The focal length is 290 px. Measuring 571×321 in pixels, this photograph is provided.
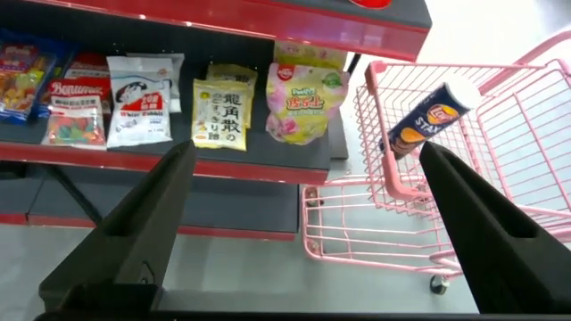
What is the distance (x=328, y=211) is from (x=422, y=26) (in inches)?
35.90

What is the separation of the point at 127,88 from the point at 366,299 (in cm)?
101.7

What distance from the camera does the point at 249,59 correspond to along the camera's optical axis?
771 mm

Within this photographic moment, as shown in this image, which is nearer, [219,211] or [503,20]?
[219,211]

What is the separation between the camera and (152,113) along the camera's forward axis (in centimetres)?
65.2

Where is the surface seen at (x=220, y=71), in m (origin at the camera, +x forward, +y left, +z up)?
(0.764, 0.169, 0.233)

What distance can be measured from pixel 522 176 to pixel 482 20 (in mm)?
1420

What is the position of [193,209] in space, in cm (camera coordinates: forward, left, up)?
(99.1, 31.3, -16.4)

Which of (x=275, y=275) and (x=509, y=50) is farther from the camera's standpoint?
(x=509, y=50)

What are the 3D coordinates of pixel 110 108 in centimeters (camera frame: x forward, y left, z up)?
(65.4, 39.3, 11.9)

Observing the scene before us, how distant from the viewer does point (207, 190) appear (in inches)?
40.40

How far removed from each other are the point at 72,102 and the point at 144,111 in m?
0.149

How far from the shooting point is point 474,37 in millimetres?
2145

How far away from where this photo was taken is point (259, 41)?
2.369 feet

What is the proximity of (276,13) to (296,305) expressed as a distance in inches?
38.06

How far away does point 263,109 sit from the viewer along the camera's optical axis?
75.1 centimetres

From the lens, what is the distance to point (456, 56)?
1.992 m

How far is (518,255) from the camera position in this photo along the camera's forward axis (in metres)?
0.071

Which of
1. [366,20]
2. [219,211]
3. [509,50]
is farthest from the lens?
[509,50]

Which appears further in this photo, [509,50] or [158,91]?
[509,50]

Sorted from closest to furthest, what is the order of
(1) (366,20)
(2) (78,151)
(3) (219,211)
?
(1) (366,20)
(2) (78,151)
(3) (219,211)

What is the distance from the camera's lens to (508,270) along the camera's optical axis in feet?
0.245

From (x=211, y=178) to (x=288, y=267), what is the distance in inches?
16.79
